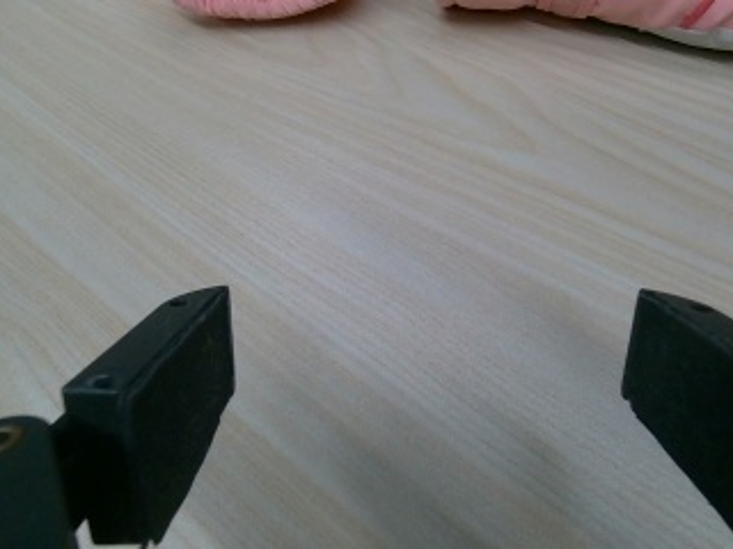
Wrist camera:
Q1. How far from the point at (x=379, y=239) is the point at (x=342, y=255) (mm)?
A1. Approx. 13 millimetres.

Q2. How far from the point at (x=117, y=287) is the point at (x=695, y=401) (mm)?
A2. Approx. 153 millimetres.

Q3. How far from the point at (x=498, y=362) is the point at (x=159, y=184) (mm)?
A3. Approx. 131 millimetres.

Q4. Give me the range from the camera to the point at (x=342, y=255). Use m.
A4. Approx. 0.157 metres.

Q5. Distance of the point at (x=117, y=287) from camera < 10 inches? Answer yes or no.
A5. Yes.

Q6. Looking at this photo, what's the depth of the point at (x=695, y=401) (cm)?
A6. Approx. 7.4 centimetres.

